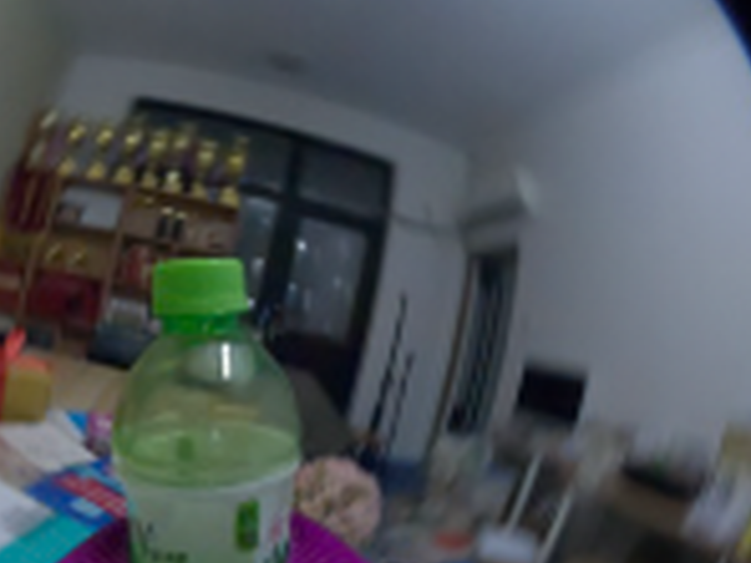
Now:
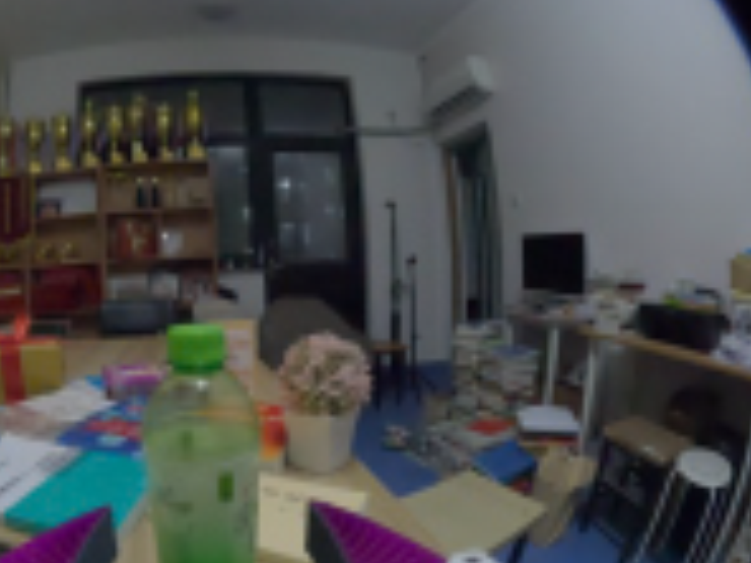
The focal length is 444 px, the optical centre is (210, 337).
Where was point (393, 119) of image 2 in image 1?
[428, 213]
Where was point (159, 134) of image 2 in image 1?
[198, 169]
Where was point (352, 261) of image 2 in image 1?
[351, 343]
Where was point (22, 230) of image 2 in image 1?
[37, 226]
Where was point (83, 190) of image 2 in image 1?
[108, 203]
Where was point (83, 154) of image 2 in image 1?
[118, 168]
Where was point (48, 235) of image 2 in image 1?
[61, 238]
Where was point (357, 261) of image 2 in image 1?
[356, 344]
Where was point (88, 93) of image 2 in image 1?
[141, 109]
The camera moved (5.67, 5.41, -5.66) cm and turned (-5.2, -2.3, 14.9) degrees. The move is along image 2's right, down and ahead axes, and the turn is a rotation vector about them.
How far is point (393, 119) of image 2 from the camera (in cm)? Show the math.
Same point in image 1: (428, 213)
Lens distortion: too large to triangulate
Estimated depth ~ 333.4 cm
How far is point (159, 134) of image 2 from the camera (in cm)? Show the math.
Same point in image 1: (198, 169)
Lens distortion: too large to triangulate
Estimated depth ~ 304.4 cm
